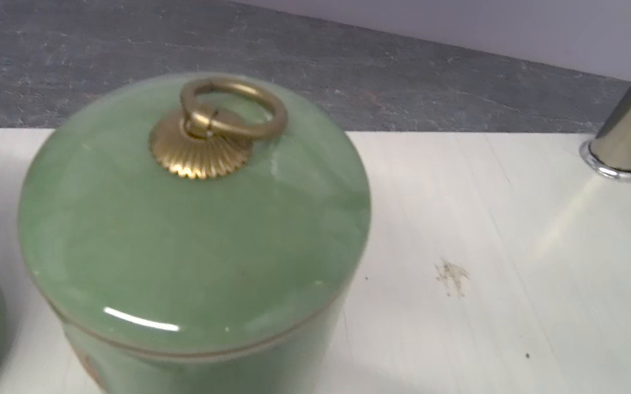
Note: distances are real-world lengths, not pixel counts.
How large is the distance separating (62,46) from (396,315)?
0.379m

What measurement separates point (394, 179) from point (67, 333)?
18.3 centimetres

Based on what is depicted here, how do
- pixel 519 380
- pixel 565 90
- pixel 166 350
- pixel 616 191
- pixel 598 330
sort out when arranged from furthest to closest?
1. pixel 565 90
2. pixel 616 191
3. pixel 598 330
4. pixel 519 380
5. pixel 166 350

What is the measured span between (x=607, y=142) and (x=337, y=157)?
218mm

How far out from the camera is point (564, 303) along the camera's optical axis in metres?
0.204

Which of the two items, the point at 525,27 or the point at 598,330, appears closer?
the point at 598,330

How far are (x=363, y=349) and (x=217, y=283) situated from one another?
0.108 metres

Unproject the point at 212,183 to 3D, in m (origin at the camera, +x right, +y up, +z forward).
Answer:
(-0.021, 0.003, 0.088)

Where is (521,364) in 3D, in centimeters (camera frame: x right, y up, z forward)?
(7.7, -6.1, 18.1)

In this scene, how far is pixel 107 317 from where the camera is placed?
0.075 m

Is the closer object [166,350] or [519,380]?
[166,350]

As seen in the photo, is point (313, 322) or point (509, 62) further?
point (509, 62)

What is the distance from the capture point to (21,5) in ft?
1.399

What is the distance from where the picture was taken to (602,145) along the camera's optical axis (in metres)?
0.267

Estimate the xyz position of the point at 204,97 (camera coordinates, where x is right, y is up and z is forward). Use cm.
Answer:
(-2.6, 2.1, 10.0)

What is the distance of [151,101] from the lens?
4.04 inches

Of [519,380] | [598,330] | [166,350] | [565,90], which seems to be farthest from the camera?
[565,90]

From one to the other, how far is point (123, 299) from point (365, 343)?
0.117m

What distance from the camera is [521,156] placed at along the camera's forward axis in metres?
0.267

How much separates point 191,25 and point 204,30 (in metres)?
0.017

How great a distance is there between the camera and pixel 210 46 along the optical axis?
42.1 cm

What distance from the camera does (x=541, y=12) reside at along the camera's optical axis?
464 mm

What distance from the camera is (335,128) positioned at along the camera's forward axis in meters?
0.113
